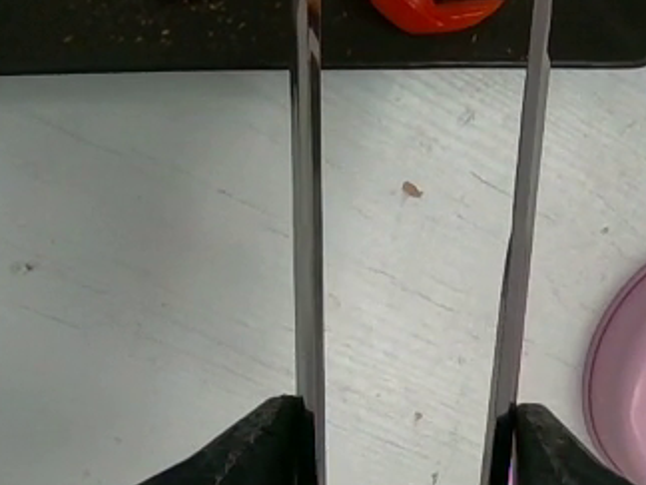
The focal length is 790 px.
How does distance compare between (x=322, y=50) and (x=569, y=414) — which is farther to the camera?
(x=569, y=414)

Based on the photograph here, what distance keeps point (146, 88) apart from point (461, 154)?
0.320 ft

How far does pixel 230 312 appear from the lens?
258 millimetres

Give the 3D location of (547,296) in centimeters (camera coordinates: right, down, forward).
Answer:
(7.9, 1.9, 26.9)

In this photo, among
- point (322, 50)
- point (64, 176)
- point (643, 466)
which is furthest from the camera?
point (643, 466)

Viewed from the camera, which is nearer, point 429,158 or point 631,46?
point 631,46

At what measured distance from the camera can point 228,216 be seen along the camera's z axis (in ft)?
0.825

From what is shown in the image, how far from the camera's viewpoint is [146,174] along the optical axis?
246mm

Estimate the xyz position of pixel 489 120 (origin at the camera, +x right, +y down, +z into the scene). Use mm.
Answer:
(54, -39, 254)

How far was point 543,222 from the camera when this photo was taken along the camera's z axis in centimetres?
26.3

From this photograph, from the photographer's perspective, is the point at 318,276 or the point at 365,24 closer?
the point at 365,24

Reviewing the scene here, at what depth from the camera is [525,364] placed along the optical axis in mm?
274

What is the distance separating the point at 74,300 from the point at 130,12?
0.089 metres

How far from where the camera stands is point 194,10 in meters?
0.218

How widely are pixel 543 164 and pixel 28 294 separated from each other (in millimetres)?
167

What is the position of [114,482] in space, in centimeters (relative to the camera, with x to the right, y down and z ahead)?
(-6.9, 8.0, 26.6)

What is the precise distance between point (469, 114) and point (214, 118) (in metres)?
0.079

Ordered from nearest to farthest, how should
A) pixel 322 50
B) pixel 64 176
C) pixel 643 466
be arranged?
pixel 322 50
pixel 64 176
pixel 643 466

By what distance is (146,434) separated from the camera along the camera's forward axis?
0.263 metres

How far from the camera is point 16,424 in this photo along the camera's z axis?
25.8 centimetres

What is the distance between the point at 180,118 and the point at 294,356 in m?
0.083

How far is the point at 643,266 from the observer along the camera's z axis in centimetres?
27.1

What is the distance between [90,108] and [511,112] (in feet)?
0.419
